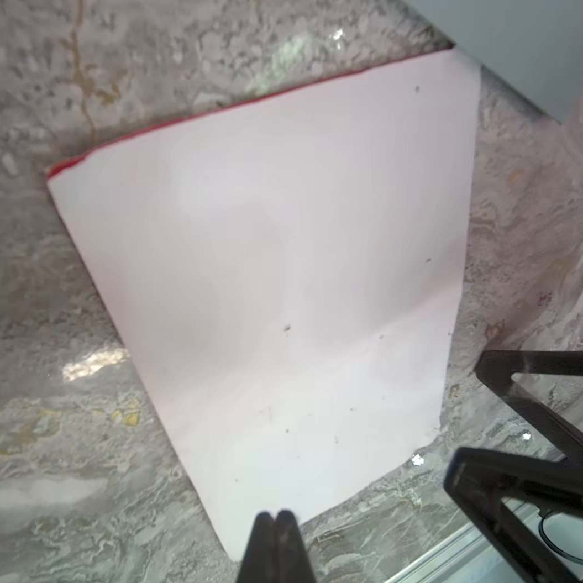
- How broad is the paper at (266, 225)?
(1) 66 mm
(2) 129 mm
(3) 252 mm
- 2
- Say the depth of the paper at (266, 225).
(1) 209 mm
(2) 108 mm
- 2
